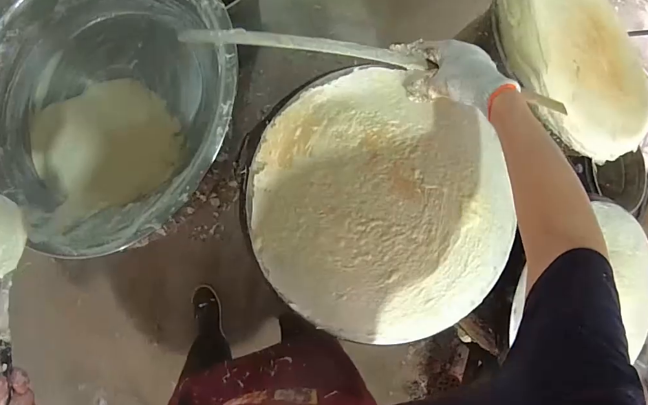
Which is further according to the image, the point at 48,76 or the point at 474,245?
the point at 48,76

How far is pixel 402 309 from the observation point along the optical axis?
53.3cm

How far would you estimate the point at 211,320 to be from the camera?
3.706ft

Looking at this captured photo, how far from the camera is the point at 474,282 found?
1.809ft

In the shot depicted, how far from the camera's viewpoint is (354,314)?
0.522 meters

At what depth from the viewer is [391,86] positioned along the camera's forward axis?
0.525 m

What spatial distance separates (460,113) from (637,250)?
437 millimetres

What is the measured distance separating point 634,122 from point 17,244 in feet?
3.220

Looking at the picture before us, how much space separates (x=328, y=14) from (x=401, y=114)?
90.2 centimetres

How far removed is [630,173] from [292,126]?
123.5 centimetres

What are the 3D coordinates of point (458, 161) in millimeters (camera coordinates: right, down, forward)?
(187, -63, 538)

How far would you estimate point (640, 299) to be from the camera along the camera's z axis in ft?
1.890

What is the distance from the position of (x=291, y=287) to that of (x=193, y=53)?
0.504 meters

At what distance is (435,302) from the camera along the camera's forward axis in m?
0.540

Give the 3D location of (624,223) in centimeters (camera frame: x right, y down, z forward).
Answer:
(53.8, 0.1, 56.9)

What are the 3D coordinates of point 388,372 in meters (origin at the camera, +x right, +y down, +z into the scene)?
(0.246, 0.630, 1.383)

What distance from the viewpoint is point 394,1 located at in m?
1.243

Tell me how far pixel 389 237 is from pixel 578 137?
38.8 cm

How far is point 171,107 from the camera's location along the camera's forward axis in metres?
0.737
